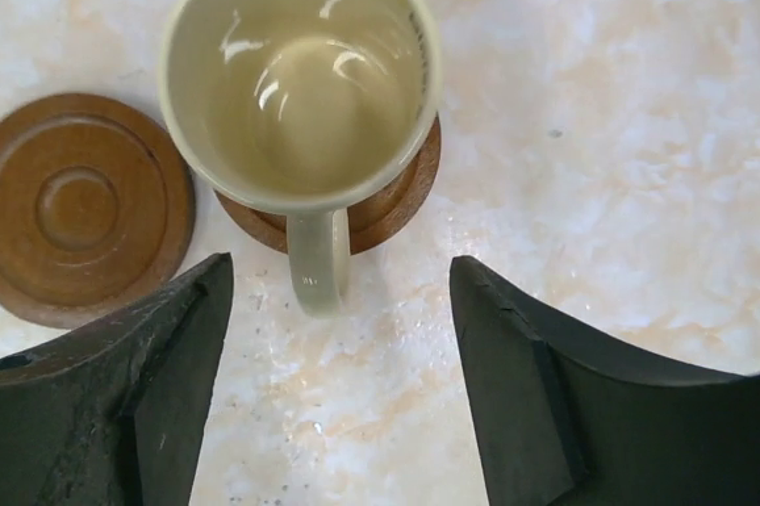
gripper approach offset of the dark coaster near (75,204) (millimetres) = 71
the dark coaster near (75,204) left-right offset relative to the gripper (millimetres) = left: 127
